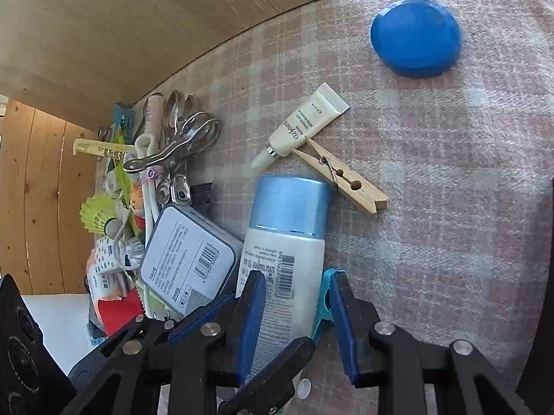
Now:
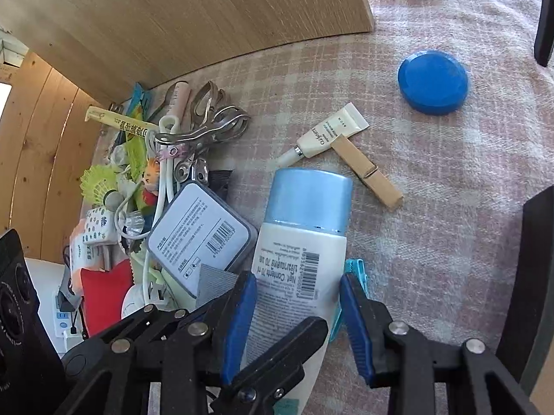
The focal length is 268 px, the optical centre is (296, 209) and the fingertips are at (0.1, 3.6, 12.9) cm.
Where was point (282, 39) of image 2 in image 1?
[240, 26]
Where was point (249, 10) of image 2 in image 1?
[196, 6]
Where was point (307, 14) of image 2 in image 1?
out of view
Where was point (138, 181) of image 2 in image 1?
[129, 207]
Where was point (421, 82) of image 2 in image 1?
[399, 41]
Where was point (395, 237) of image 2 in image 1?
[396, 239]
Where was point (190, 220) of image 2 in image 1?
[174, 246]
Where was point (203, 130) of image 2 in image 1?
[172, 147]
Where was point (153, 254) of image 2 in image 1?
[147, 285]
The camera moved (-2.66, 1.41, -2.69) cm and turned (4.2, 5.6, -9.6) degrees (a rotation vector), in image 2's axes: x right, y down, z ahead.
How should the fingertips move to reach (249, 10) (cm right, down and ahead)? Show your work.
Match in image 1: (196, 6)
Lens distortion: too large to triangulate
Depth by eye ≈ 18.9 cm
Right of the camera ≈ -4.3 cm
Down from the camera ≈ -17.9 cm
From the fingertips = (right, down, depth) - fingertips = (-4.3, -17.9, 18.9) - (0.1, 3.6, 12.9) = (-4.4, -21.5, 6.0) cm
Between the fingers? no
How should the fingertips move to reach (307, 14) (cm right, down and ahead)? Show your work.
Match in image 1: out of view, so can't triangulate
Depth by eye ≈ 18.2 cm
Right of the camera ≈ 0.9 cm
Down from the camera ≈ -16.5 cm
From the fingertips = (right, down, depth) - fingertips = (0.9, -16.5, 18.2) - (0.1, 3.6, 12.9) = (0.8, -20.1, 5.3) cm
Between the fingers? no
